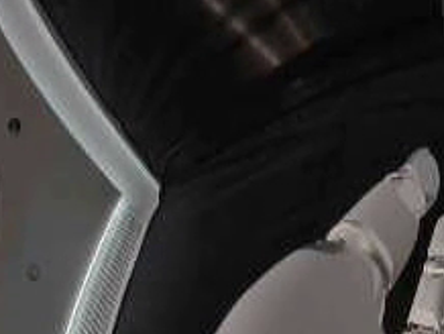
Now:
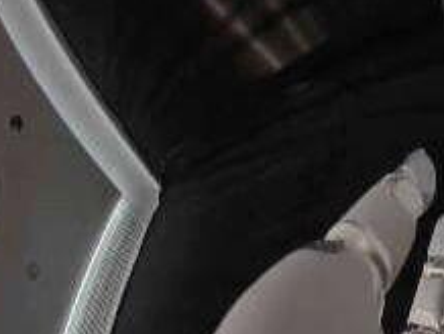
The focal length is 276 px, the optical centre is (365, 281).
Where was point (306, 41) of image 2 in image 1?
[304, 38]
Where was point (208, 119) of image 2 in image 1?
[207, 118]
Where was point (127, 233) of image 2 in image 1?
[127, 233]
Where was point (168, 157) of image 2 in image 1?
[166, 157]
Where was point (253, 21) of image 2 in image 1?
[251, 18]
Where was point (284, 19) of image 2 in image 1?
[282, 16]
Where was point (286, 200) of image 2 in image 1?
[285, 198]
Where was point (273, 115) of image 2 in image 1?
[272, 113]
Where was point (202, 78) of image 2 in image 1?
[201, 77]
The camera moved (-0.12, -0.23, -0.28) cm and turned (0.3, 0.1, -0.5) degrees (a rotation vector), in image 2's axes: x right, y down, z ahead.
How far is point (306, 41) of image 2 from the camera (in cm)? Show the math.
Match in image 1: (304, 38)
Lens distortion: too large to triangulate
Depth by eye ≈ 110.3 cm
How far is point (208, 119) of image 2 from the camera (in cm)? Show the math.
Match in image 1: (207, 118)
Lens distortion: too large to triangulate
Depth by eye ≈ 130.6 cm
